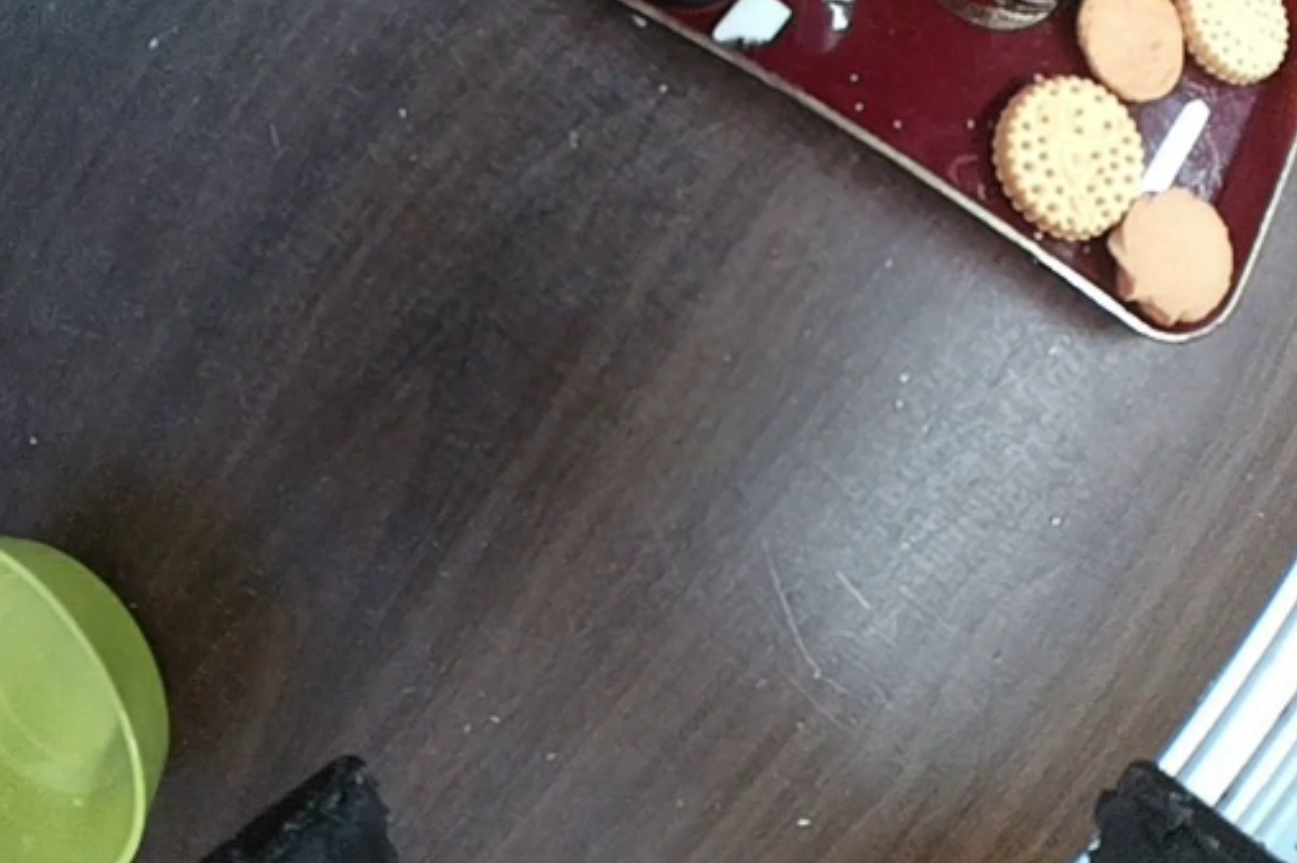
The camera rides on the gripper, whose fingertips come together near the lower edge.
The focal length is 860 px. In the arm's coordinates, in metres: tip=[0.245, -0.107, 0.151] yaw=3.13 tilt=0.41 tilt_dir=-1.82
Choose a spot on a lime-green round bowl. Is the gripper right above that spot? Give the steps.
Lime-green round bowl: at (29, 682)
Where the gripper would land: (690, 553)
Error right in the picture ≈ -0.219 m
Error up in the picture ≈ -0.051 m
Picture right, in the arm's axes = (cos(yaw), sin(yaw)) = (cos(3.13), sin(3.13)) = (-1.000, 0.012)
Picture up, in the arm's axes = (-sin(yaw), cos(yaw)) = (-0.012, -1.000)
Move = error right × picture right + error up × picture up = -0.219 × (-1.000, 0.012) + (-0.051) × (-0.012, -1.000) = (0.220, 0.048) m
New position = tip + move = (0.245, -0.107) + (0.220, 0.048) = (0.465, -0.059) m
Distance to move = √(0.220² + 0.048²) = 0.225 m
Lined up (within 0.02 m)? 0.225 ≥ 0.02, so no
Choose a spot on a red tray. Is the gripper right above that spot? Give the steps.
Red tray: at (920, 82)
Where the gripper would land: (690, 553)
Error right in the picture ≈ 0.064 m
Error up in the picture ≈ 0.135 m
Picture right, in the arm's axes = (cos(yaw), sin(yaw)) = (cos(3.13), sin(3.13)) = (-1.000, 0.012)
Picture up, in the arm's axes = (-sin(yaw), cos(yaw)) = (-0.012, -1.000)
Move = error right × picture right + error up × picture up = 0.064 × (-1.000, 0.012) + 0.135 × (-0.012, -1.000) = (-0.066, -0.134) m
New position = tip + move = (0.245, -0.107) + (-0.066, -0.134) = (0.179, -0.241) m
Distance to move = √((-0.066)² + (-0.134)²) = 0.149 m
Lined up (within 0.02 m)? 0.149 ≥ 0.02, so no
